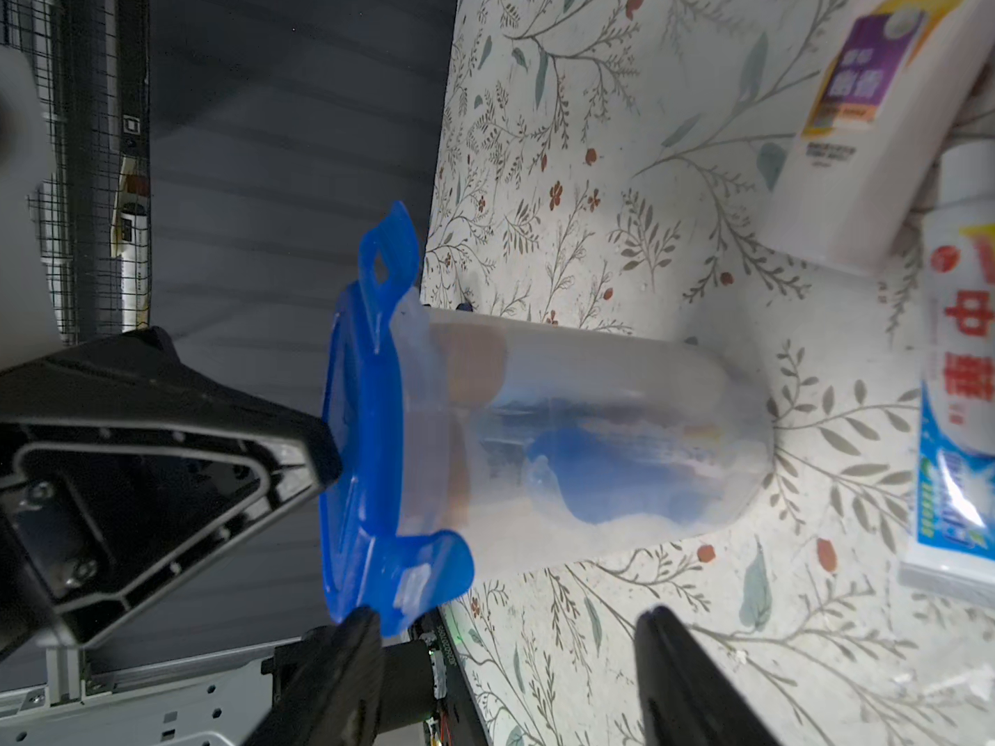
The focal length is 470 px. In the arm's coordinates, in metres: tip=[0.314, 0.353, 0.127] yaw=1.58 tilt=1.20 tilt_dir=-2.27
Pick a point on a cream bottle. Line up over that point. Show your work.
Cream bottle: pixel (932, 9)
Spot straight below the gripper: (848, 575)
Gap right in the picture ≈ 0.051 m
Gap up in the picture ≈ 0.136 m
Picture right, in the arm's axes = (cos(yaw), sin(yaw)) = (cos(1.58), sin(1.58)) = (-0.009, 1.000)
Picture up, in the arm's axes = (-sin(yaw), cos(yaw)) = (-1.000, -0.009)
Move = gap right × picture right + gap up × picture up = 0.051 × (-0.009, 1.000) + 0.136 × (-1.000, -0.009) = (-0.136, 0.050) m
Target = tip + move = (0.314, 0.353) + (-0.136, 0.050) = (0.178, 0.403) m
Length of the move = √((-0.136)² + 0.050²) = 0.145 m
Lined up before moving (within 0.02 m)? 0.145 ≥ 0.02, so no
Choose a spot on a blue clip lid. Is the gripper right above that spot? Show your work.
Blue clip lid: pixel (399, 574)
Spot straight below the gripper: (848, 575)
Gap right in the picture ≈ -0.017 m
Gap up in the picture ≈ 0.009 m
Picture right, in the arm's axes = (cos(yaw), sin(yaw)) = (cos(1.58), sin(1.58)) = (-0.009, 1.000)
Picture up, in the arm's axes = (-sin(yaw), cos(yaw)) = (-1.000, -0.009)
Move = gap right × picture right + gap up × picture up = -0.017 × (-0.009, 1.000) + 0.009 × (-1.000, -0.009) = (-0.009, -0.017) m
Target = tip + move = (0.314, 0.353) + (-0.009, -0.017) = (0.305, 0.336) m
Length of the move = √((-0.009)² + (-0.017)²) = 0.019 m
Lined up (within 0.02 m)? 0.019 < 0.02, so yes
